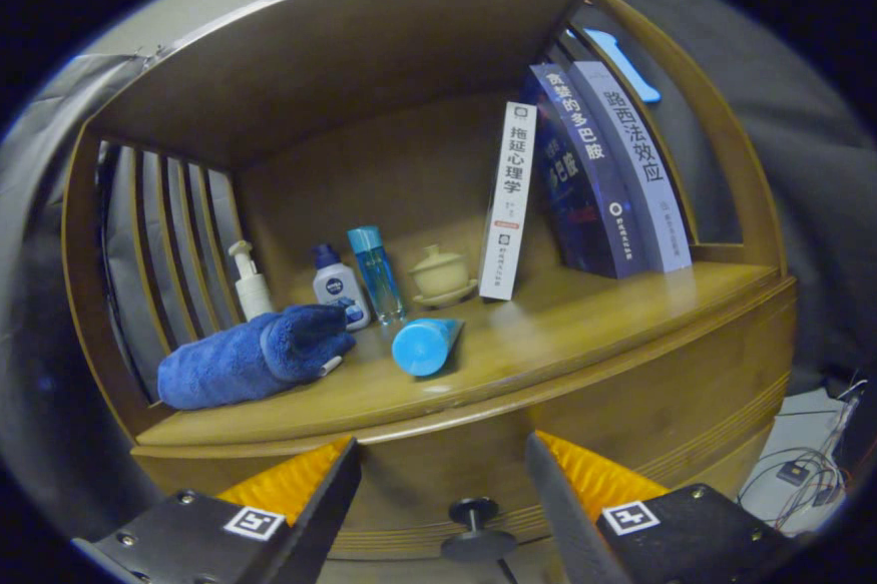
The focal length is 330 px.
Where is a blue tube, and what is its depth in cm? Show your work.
Pixel: (426, 345)
Edges: (401, 330), (448, 353)
Span in pixels = sqrt((448 - 401)**2 + (353 - 330)**2) = 52 px
True span ~ 2.8 cm
Depth = focal length * true span / span in pixels = 330 * 2.8 / 52 = 17.8 cm
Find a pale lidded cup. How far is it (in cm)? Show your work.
Pixel: (440, 273)
Edges: (413, 280), (469, 271)
Span in pixels = sqrt((469 - 413)**2 + (280 - 271)**2) = 57 px
True span ~ 6.9 cm
Depth = focal length * true span / span in pixels = 330 * 6.9 / 57 = 39.9 cm
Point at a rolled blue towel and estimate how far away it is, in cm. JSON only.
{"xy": [254, 356], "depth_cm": 20.0}
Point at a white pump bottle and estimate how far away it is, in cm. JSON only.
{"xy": [251, 281], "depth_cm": 38.4}
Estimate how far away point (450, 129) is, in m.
0.442
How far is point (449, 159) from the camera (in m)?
0.453
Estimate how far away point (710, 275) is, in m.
0.187
